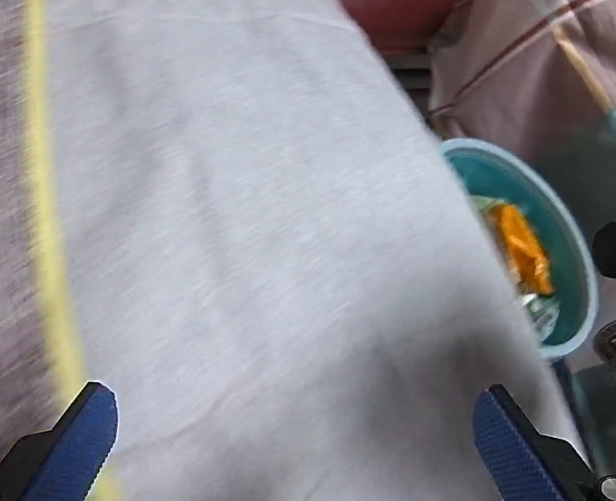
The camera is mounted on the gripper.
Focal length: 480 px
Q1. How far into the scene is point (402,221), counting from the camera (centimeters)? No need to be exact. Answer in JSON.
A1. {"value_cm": 27}

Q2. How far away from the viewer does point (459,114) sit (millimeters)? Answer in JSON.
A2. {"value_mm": 563}

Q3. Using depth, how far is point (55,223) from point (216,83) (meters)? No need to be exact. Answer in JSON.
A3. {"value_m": 0.13}

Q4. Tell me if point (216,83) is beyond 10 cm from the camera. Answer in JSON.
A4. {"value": true}

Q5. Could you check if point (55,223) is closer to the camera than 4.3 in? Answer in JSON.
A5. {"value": false}

